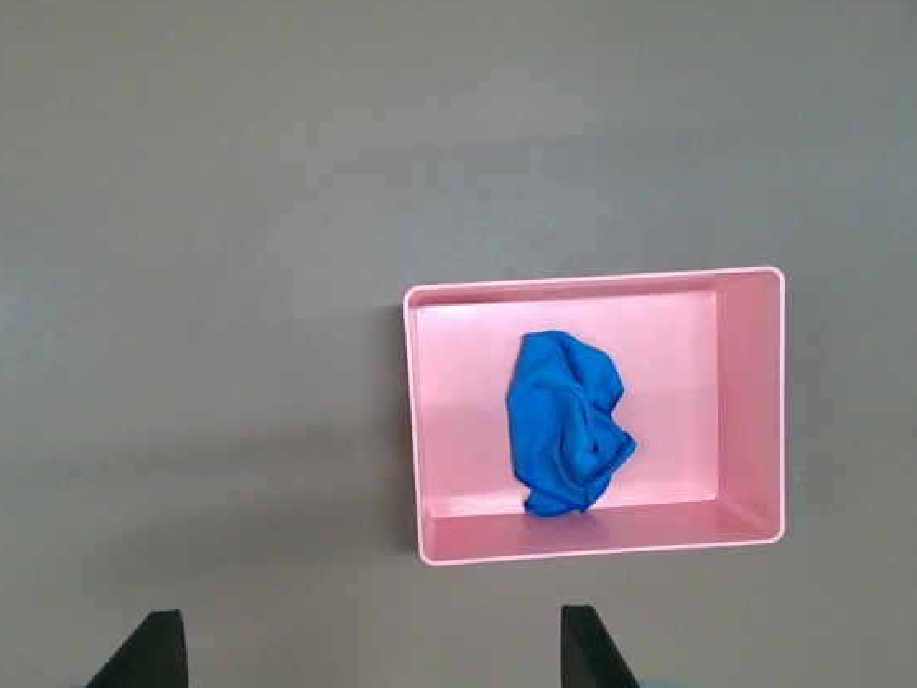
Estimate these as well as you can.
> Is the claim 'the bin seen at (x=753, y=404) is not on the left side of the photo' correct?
Yes
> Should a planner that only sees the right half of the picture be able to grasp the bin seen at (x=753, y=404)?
Yes
